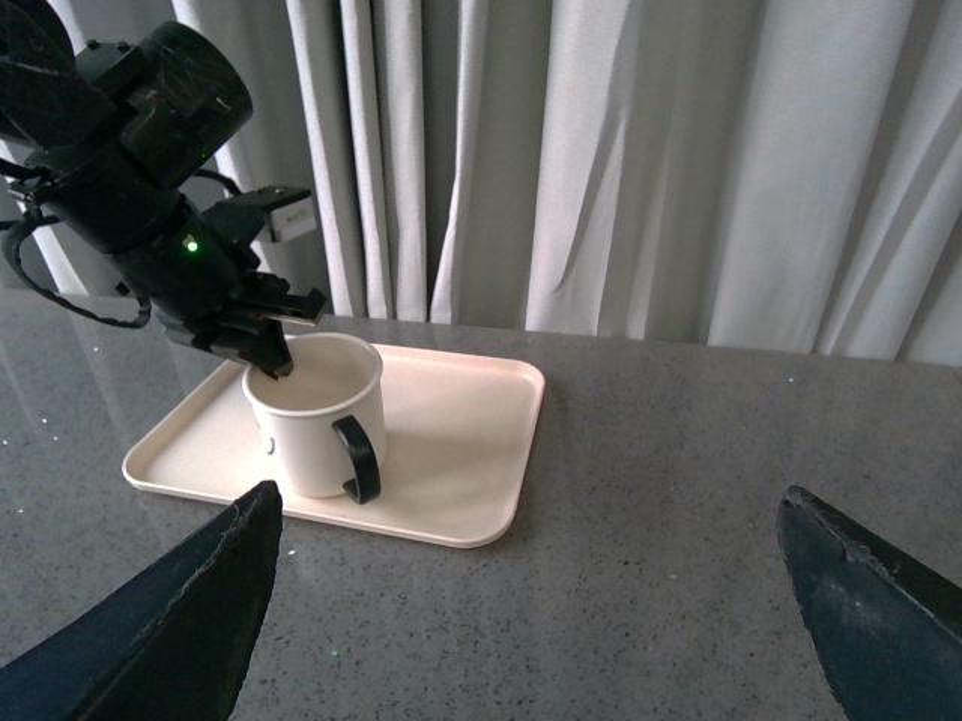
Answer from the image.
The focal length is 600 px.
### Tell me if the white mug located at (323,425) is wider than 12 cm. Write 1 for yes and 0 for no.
0

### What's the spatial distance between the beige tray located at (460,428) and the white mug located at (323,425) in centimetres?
14.6 cm

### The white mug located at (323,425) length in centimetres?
11.7 cm

